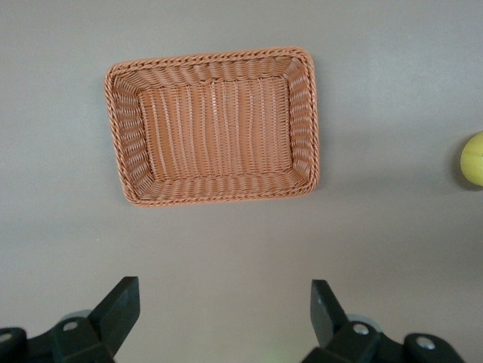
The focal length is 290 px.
State the distance between the gripper fingertips and the brown wicker basket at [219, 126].
[A] 60.8 cm
[B] 41.8 cm
[B]
